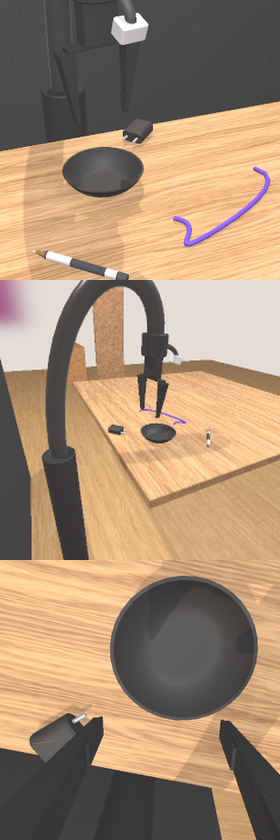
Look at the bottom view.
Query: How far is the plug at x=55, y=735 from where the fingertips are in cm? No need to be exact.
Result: 14 centimeters
